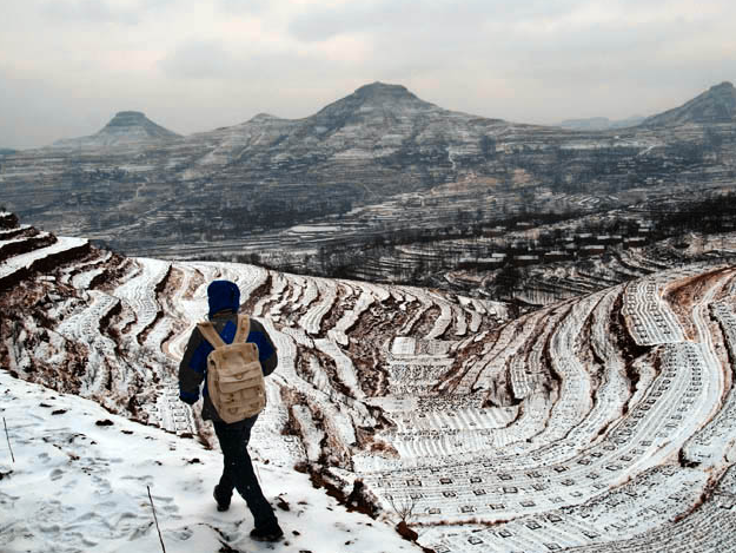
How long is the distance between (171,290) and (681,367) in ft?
100

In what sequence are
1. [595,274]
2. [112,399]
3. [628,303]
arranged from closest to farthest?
[112,399]
[628,303]
[595,274]

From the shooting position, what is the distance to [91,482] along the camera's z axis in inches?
228

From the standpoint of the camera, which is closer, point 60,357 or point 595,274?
point 60,357

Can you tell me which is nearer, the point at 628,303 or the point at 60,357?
the point at 60,357

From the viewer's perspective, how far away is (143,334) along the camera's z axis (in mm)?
25499

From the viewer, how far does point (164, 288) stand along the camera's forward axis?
37.8 meters

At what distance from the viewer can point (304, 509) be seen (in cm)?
563

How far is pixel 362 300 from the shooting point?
45067 millimetres

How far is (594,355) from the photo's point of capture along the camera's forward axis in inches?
1051

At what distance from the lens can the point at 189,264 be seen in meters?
53.5

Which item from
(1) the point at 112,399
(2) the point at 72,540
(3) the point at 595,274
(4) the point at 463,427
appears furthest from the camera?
(3) the point at 595,274

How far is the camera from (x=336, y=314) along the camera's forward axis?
1597 inches

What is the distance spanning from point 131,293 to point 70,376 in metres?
16.5

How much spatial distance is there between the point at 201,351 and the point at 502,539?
29.3ft

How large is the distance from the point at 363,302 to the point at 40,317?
25.0 m

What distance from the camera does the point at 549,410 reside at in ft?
70.8

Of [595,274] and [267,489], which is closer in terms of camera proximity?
[267,489]

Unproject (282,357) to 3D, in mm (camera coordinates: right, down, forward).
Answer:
(-3999, 3840, 26232)

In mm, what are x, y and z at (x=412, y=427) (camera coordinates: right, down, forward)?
(1745, 5843, 21292)

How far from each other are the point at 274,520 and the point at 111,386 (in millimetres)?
15287

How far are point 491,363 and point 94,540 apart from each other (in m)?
26.2

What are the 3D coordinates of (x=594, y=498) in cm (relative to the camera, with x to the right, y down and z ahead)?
(546, 536, 1305)
